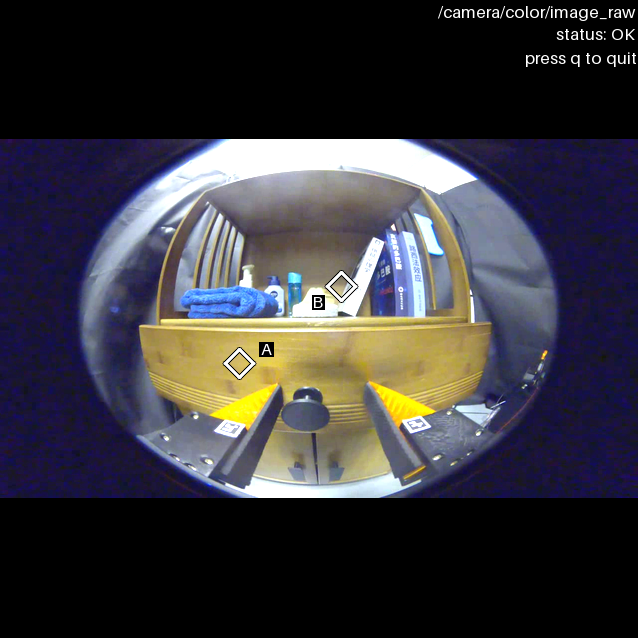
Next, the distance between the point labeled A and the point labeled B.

471 millimetres

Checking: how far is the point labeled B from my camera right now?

554 millimetres

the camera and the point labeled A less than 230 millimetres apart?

Yes

